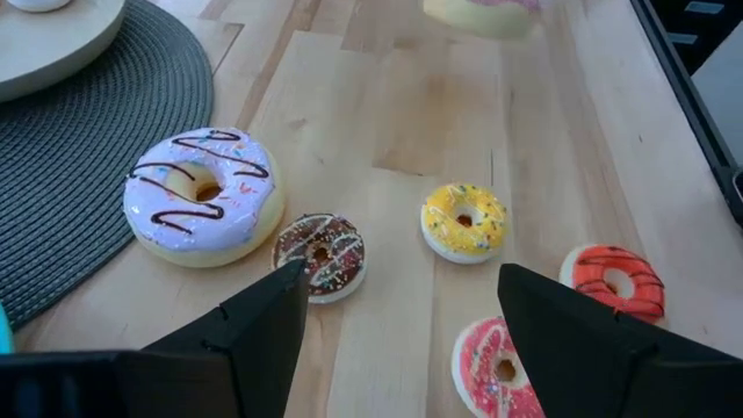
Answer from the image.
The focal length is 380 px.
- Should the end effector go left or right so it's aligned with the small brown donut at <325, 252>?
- I'm going with left.
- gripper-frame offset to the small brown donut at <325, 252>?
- Shift 0.035 metres to the left, 0.027 metres down and 0.073 metres forward.
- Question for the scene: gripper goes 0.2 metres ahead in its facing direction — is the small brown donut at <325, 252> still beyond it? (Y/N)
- N
